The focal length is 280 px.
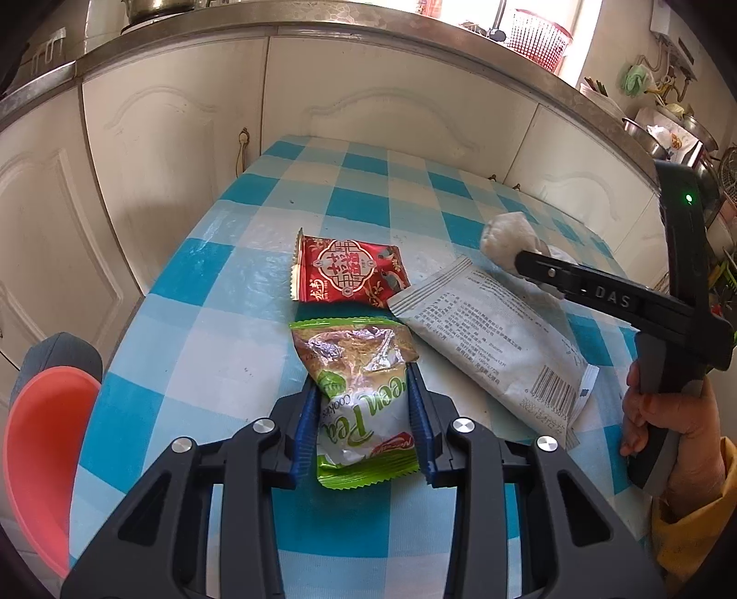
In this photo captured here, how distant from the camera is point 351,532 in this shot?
0.286 ft

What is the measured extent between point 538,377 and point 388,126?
37.3cm

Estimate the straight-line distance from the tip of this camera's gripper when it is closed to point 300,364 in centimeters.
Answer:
3.2

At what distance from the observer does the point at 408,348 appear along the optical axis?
124 mm

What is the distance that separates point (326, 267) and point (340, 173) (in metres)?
0.176

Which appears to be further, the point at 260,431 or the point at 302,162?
the point at 302,162

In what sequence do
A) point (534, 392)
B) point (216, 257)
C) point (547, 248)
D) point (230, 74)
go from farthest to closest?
1. point (230, 74)
2. point (547, 248)
3. point (216, 257)
4. point (534, 392)

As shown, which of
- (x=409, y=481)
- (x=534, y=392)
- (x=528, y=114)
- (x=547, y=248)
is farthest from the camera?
(x=528, y=114)

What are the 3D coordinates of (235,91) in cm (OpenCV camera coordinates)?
(-18.8, -30.7, 29.5)

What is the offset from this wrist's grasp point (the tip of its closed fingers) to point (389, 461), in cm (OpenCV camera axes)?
(1.1, 3.0, -2.9)

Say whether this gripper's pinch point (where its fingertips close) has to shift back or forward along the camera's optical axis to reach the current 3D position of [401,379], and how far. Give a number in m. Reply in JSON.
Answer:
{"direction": "back", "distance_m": 0.022}

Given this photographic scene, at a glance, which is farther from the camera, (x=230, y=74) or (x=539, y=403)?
(x=230, y=74)

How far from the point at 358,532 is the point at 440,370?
96mm

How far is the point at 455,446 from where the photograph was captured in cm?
7.2

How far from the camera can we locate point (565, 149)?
33.7 centimetres

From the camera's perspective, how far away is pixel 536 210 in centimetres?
36.9

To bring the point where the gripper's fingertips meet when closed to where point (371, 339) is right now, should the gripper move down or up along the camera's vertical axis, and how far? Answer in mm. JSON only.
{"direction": "up", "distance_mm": 18}

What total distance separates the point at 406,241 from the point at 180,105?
0.424 m

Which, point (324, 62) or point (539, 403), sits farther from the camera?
point (324, 62)

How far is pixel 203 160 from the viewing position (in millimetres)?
378

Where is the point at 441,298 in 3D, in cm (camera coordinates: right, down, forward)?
(4.8, -0.1, 17.3)

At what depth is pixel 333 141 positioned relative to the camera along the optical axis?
1.187 ft

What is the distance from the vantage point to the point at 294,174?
268 mm

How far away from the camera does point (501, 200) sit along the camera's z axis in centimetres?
35.1

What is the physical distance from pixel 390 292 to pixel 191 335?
11.8cm

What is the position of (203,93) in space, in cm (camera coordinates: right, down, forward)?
(-24.3, -31.4, 28.8)

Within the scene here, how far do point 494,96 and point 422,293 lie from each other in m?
0.350
